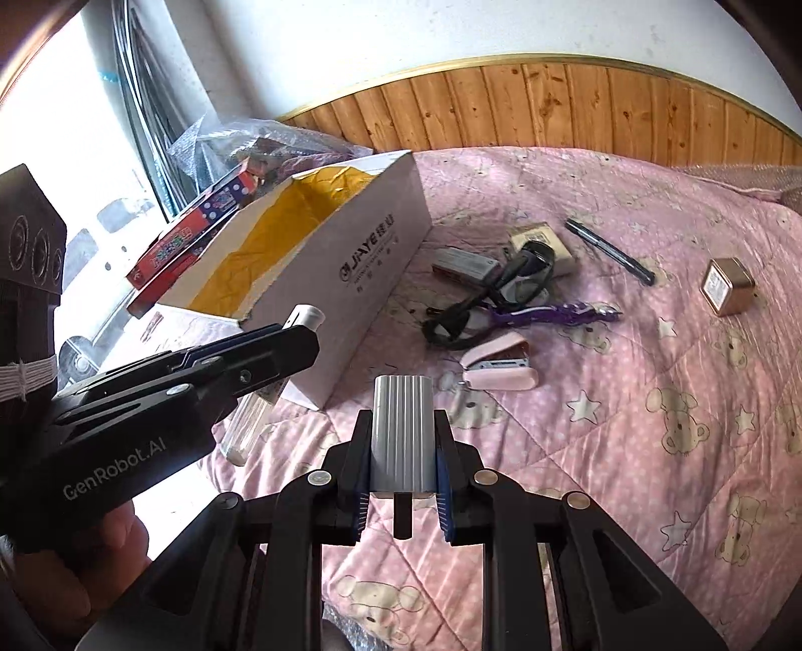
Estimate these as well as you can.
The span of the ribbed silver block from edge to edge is 2.0 cm.
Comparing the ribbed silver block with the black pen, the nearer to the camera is the ribbed silver block.
